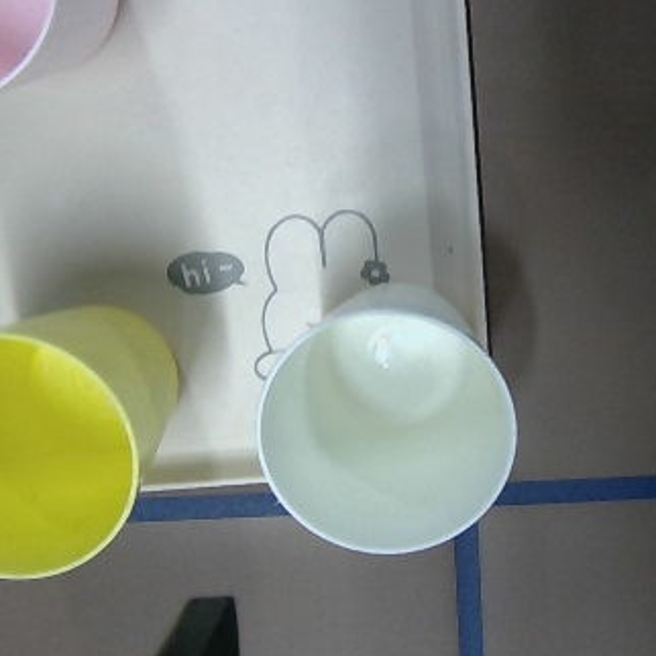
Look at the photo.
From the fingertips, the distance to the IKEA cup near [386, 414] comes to 8.3 inches.
